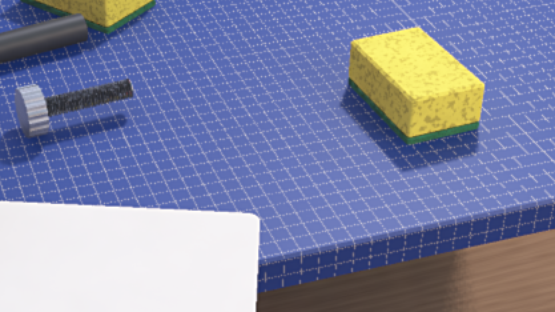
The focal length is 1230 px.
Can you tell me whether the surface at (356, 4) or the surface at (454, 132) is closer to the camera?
The surface at (454, 132).
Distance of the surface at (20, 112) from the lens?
Approx. 0.903 m.
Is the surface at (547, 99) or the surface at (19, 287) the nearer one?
The surface at (19, 287).
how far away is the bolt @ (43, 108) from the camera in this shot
Approx. 0.887 m.
